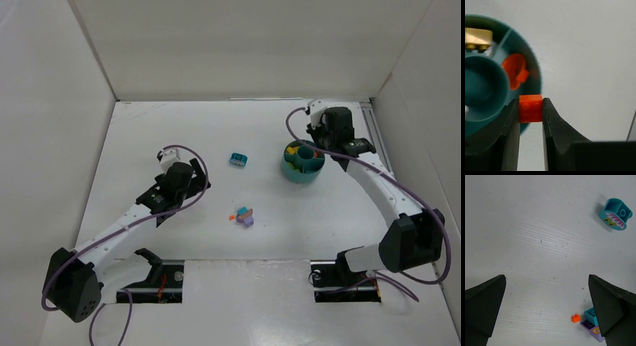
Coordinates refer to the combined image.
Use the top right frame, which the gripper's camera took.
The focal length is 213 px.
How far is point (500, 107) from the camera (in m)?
0.207
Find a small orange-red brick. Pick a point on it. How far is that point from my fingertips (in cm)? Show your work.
Where the fingertips would meet: pixel (532, 102), depth ≈ 14.9 cm
Small orange-red brick: pixel (530, 108), depth ≈ 14.2 cm
Ahead = object depth − fingertip depth = 14.2 − 14.9 = -0.7 cm
Right of the fingertips ≈ -0.1 cm
Down from the fingertips ≈ 0.3 cm
Distance = √(ahead² + right² + down²) = √((-0.7)² + (-0.1)² + 0.3²) = 0.8 cm
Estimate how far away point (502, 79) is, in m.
0.220
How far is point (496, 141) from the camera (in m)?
0.080
